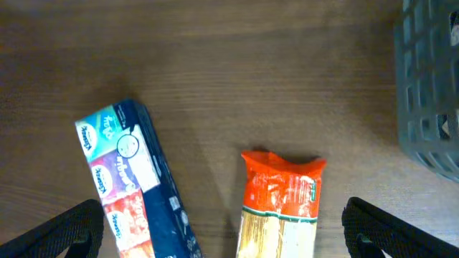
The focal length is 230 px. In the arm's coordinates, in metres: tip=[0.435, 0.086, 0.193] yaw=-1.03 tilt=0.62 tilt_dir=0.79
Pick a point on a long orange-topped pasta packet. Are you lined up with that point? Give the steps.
Long orange-topped pasta packet: at (284, 183)
Spot straight below the gripper: (255, 181)
Error right in the picture ≈ 0.031 m
Error up in the picture ≈ -0.001 m
Picture right, in the arm's axes = (cos(yaw), sin(yaw)) = (cos(-1.03), sin(-1.03)) = (0.515, -0.857)
Picture up, in the arm's axes = (-sin(yaw), cos(yaw)) = (0.857, 0.515)
Move = error right × picture right + error up × picture up = 0.031 × (0.515, -0.857) + (-0.001) × (0.857, 0.515) = (0.015, -0.027) m
New position = tip + move = (0.435, 0.086) + (0.015, -0.027) = (0.450, 0.059) m
Distance to move = √(0.015² + (-0.027)²) = 0.031 m
Lined up (within 0.02 m)? 0.031 ≥ 0.02, so no
